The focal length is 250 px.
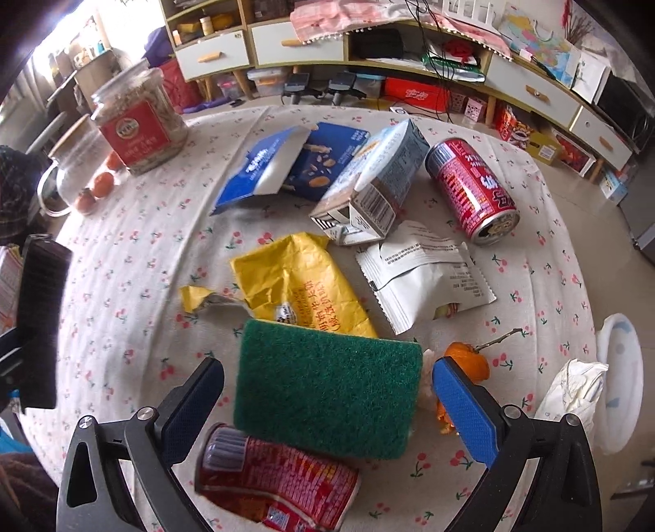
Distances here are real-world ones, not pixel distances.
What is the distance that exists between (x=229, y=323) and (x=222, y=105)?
1.270m

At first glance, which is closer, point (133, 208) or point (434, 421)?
point (434, 421)

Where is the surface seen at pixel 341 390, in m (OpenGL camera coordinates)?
(0.005, -0.045, -0.104)

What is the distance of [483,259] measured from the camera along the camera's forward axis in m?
0.176

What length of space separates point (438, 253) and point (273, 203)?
0.141 m

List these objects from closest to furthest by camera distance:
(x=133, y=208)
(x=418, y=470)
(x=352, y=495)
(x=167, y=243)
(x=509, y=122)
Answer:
(x=352, y=495)
(x=418, y=470)
(x=167, y=243)
(x=133, y=208)
(x=509, y=122)

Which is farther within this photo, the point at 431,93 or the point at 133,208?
the point at 431,93

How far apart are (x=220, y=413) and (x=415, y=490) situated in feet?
0.449

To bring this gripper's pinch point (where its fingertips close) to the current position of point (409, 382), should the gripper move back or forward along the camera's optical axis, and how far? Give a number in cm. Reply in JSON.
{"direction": "back", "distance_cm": 2.8}

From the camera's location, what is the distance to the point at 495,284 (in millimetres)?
167

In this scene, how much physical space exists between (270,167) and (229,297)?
0.098 meters

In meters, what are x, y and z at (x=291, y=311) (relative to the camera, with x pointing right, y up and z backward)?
(-0.023, -0.014, -0.154)

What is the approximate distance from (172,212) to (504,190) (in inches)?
11.48

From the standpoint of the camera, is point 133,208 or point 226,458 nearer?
point 226,458

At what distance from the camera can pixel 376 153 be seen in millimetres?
155

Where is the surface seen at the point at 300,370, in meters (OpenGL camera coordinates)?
(-0.013, -0.036, -0.108)

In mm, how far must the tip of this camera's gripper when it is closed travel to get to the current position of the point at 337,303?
37

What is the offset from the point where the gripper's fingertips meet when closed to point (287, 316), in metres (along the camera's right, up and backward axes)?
(-0.026, 0.020, -0.022)

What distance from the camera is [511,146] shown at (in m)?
0.247

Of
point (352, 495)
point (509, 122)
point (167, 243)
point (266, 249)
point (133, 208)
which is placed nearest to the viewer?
point (352, 495)

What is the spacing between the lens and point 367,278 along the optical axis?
16.2 cm

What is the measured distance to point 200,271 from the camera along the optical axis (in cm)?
18.2

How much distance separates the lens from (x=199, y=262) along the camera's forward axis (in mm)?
184

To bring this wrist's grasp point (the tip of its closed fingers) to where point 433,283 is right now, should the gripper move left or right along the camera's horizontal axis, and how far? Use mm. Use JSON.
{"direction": "right", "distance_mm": 59}

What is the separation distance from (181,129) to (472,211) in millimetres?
356

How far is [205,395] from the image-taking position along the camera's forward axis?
87 millimetres

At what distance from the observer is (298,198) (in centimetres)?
20.7
